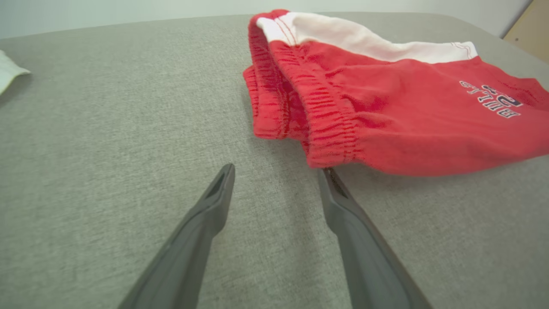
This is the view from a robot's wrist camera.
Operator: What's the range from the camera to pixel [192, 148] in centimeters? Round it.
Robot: approximately 13 centimeters
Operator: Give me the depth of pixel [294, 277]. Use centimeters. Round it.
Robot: approximately 10 centimeters
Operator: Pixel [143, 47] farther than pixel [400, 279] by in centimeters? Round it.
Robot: approximately 15 centimeters
